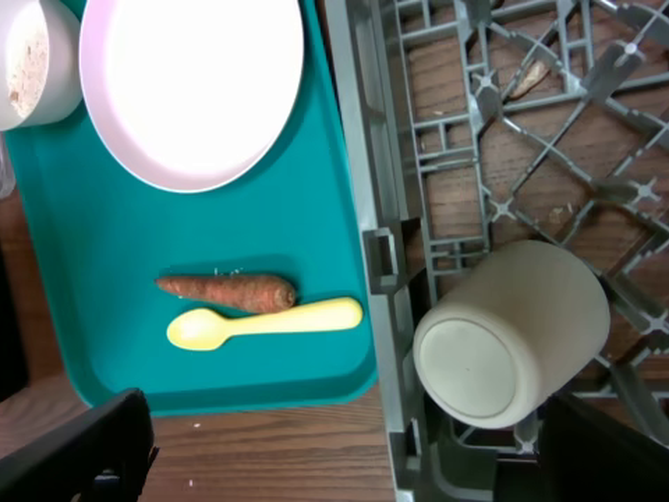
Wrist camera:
the depth at pixel (x=273, y=248)?
A) 33.1 cm
B) 18.7 cm
Answer:
A
Who's farther from the camera here, pixel (x=56, y=149) or pixel (x=590, y=126)?
A) pixel (x=56, y=149)
B) pixel (x=590, y=126)
Answer:
A
Along the camera's viewing axis, how much farther is pixel (x=301, y=232) than pixel (x=594, y=460)?
A) 48.7 cm
B) 189.1 cm
C) 24.7 cm
D) 96.0 cm
Answer:
C
Is pixel (x=498, y=49) in excess of 10 cm from the lens?
A) No
B) Yes
Answer:
B
Give the depth of pixel (x=574, y=120) relative to the camera.
A) 97.7 cm
B) 49.3 cm
C) 193.4 cm
D) 24.9 cm
Answer:
D
